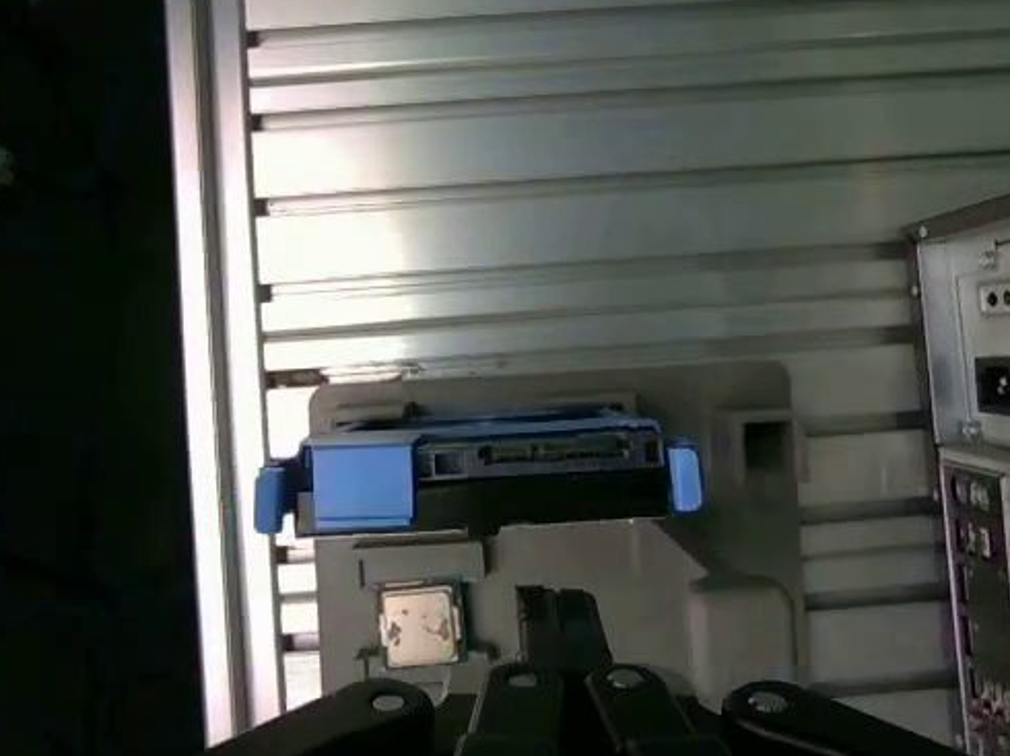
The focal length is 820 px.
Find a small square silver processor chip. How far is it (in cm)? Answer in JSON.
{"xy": [421, 616], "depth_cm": 34.8}
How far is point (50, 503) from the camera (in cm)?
115.7
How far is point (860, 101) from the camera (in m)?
0.381
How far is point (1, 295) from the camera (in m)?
1.171
